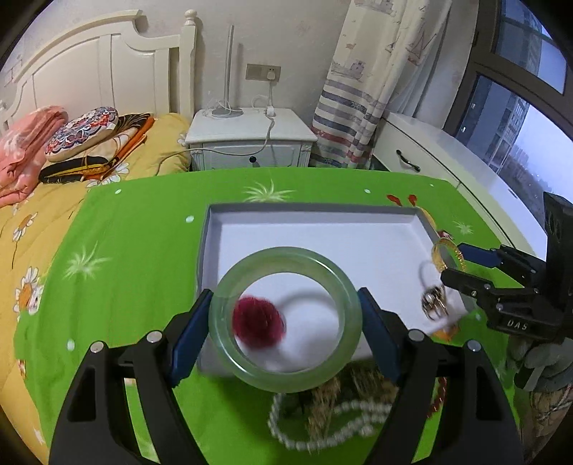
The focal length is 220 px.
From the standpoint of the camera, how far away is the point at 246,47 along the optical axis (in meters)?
0.78

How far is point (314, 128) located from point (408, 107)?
0.44 meters

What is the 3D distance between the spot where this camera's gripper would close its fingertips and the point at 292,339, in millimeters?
70

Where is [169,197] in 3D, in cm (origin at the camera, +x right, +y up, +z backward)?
(-15.9, 5.2, -27.1)

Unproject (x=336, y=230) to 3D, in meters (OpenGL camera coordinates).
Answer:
(0.063, 0.006, -0.269)

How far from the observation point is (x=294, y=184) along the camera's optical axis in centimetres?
32.6

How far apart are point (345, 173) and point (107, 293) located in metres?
0.40

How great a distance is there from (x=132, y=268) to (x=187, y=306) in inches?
3.15

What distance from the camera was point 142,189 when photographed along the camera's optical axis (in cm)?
27.5

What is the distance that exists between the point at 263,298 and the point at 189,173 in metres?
0.23

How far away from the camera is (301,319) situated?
0.618 feet

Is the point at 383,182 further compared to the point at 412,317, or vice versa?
the point at 383,182

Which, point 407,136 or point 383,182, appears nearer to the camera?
point 383,182

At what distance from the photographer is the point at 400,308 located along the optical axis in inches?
8.12

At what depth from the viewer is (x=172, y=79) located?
776mm

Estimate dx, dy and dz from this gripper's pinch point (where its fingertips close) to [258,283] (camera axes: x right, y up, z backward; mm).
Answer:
(-26, -11, -77)

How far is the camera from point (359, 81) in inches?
28.54

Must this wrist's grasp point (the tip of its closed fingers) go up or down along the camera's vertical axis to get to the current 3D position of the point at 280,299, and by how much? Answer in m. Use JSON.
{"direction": "down", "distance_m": 0.025}

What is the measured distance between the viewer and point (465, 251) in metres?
0.19

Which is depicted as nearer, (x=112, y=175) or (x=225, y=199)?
(x=225, y=199)

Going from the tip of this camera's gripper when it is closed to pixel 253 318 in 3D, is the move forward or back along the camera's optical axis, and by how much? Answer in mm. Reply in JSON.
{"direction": "forward", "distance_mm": 30}

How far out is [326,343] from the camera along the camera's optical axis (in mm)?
175

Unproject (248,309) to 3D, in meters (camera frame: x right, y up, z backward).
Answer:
(-0.029, -0.058, -0.163)

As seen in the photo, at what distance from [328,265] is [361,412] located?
0.433ft

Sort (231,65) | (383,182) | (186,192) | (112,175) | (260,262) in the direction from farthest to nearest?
(231,65) > (112,175) > (383,182) > (186,192) > (260,262)

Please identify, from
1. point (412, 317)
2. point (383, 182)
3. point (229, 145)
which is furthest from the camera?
point (229, 145)

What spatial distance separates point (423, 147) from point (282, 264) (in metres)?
0.68
